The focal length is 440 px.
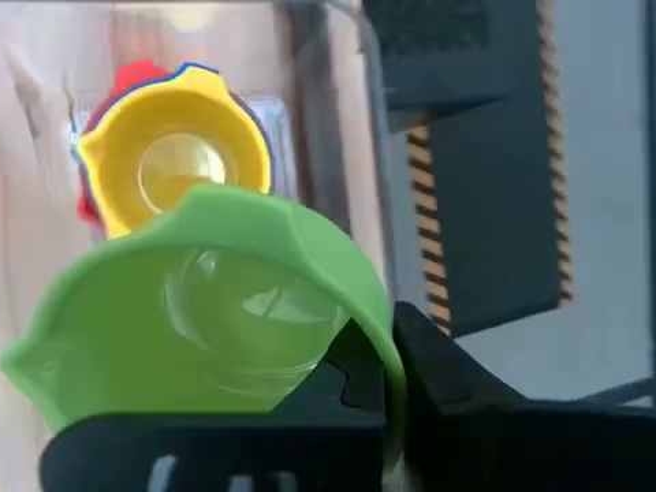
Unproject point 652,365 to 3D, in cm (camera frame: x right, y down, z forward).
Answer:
(108.9, 40.1, 146.7)

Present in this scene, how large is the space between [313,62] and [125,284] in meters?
0.197

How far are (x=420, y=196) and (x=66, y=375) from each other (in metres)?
1.016

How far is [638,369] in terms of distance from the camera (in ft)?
4.756

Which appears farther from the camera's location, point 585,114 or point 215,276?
point 585,114

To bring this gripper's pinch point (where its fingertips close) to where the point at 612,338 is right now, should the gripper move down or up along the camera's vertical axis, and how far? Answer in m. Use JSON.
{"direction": "down", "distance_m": 0.278}

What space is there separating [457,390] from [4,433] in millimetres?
270

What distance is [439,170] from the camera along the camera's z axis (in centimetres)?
107.5

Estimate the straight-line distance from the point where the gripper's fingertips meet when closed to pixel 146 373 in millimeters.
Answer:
61

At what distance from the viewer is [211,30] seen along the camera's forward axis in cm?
24.9

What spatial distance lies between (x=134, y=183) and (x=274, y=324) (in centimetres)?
11.3

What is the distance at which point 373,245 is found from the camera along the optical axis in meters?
0.279

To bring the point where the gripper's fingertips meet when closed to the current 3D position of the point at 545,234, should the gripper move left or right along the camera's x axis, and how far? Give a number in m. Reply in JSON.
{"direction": "right", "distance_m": 0.598}

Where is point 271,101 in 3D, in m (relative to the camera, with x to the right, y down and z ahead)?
(-0.033, -0.085, 0.261)

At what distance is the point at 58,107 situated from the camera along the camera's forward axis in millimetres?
231

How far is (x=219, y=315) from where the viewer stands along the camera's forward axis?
0.406 feet

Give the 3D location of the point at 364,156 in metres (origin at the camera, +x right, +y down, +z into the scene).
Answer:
(0.023, -0.056, 0.275)

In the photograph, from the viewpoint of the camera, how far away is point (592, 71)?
1281 mm

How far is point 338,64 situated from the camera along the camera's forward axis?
0.260m

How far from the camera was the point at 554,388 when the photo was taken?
1.351m

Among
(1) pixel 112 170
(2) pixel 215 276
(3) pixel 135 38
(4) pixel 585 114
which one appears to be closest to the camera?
(2) pixel 215 276

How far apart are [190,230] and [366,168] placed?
20.7 centimetres

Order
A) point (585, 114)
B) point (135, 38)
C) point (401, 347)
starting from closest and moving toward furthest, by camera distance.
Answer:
point (401, 347) → point (135, 38) → point (585, 114)

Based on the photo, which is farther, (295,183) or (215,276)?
(295,183)

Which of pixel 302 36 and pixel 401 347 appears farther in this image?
pixel 302 36

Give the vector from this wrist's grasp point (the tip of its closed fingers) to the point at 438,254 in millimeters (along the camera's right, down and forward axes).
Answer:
(262, 3, 994)
